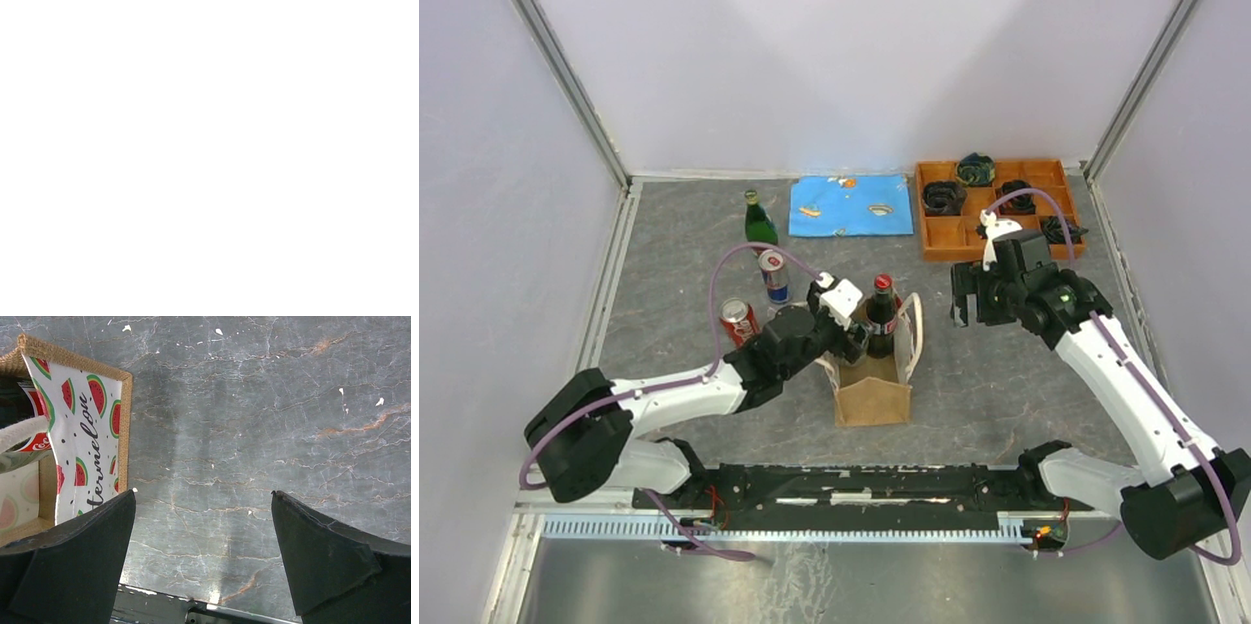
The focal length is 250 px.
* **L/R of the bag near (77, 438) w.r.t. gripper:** Left
